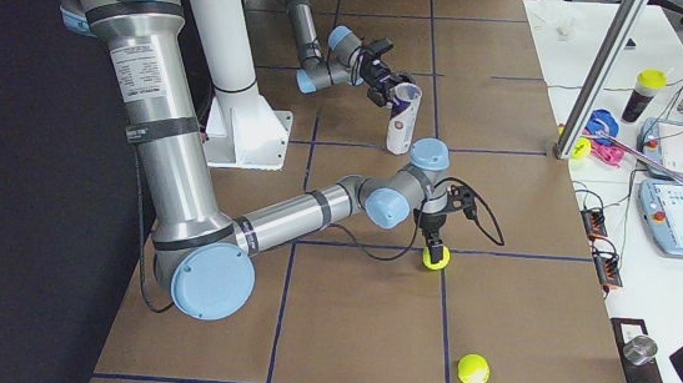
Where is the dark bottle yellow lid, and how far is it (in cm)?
(648, 81), 156.1 cm
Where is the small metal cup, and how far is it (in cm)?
(638, 349), 108.3 cm
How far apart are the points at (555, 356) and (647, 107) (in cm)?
115.1
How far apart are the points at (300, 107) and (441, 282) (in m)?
0.816
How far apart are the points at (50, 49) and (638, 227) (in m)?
1.594
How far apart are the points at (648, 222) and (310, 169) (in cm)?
104.5
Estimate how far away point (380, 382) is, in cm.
103.0
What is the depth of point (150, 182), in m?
0.624
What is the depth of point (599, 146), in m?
1.603
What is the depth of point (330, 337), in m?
1.092
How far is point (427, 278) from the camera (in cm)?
118.9
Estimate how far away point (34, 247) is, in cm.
92.9
